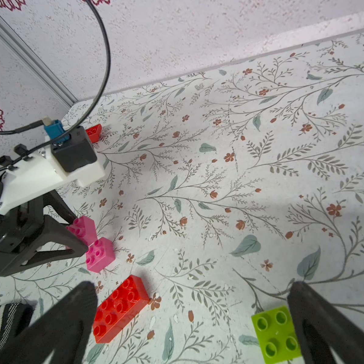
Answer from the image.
Reaching the lime-green brick at pixel x=274, y=334 means the fingers travel 65 millimetres right, 90 millimetres down and 32 millimetres forward.
